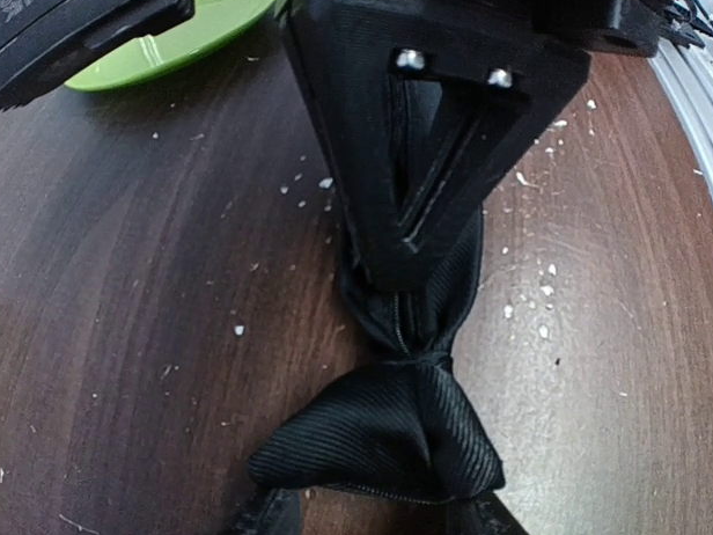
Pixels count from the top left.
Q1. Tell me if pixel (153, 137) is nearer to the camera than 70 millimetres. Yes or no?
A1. no

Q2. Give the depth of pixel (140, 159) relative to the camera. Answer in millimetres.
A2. The depth is 154 millimetres.

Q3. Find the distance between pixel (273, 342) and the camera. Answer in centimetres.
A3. Around 11.4 centimetres.

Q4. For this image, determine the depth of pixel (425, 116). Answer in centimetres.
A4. About 10.7 centimetres from the camera.

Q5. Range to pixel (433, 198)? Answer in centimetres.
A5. Looks like 9.8 centimetres.

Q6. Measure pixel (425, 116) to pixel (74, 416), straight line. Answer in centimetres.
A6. Just about 15.0 centimetres.

